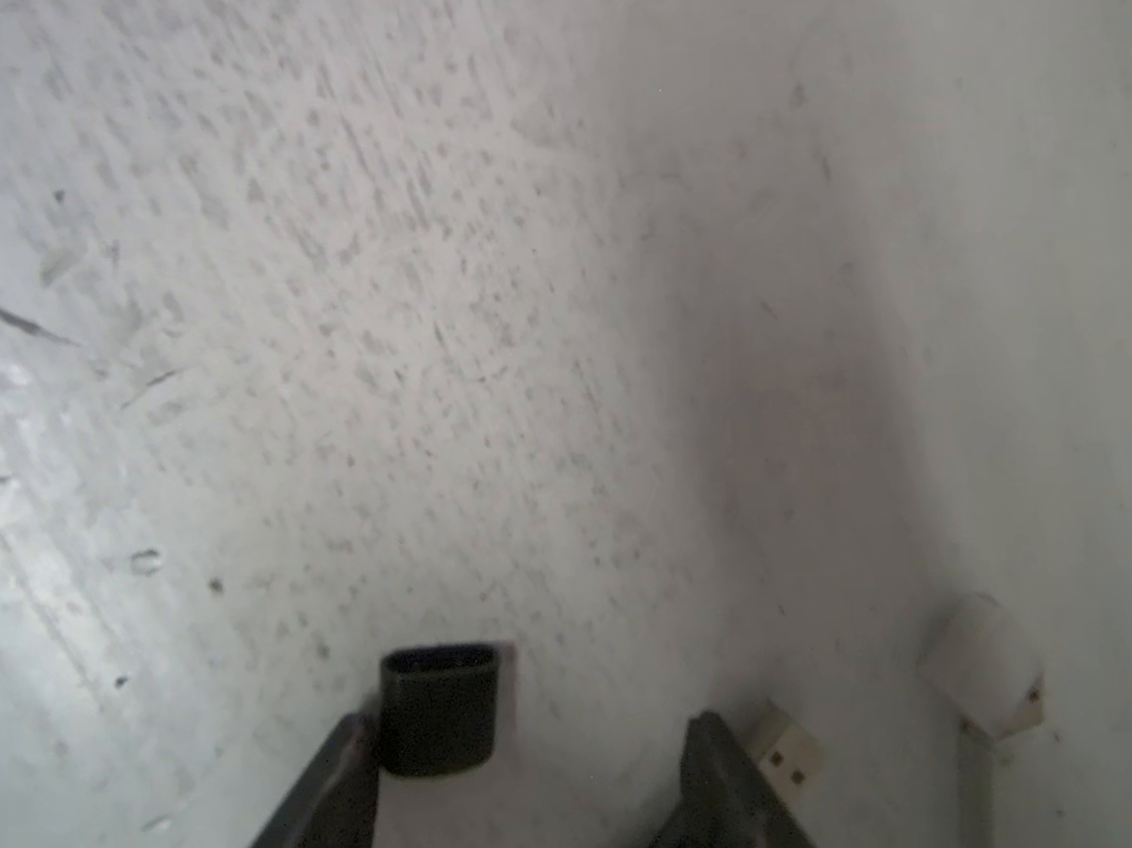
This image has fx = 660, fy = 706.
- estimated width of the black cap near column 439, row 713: 0.017 m.
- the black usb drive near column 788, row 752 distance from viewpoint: 0.115 m.
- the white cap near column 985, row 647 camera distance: 0.125 m.
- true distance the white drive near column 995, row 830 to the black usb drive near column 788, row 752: 0.051 m.
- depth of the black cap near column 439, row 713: 0.094 m.
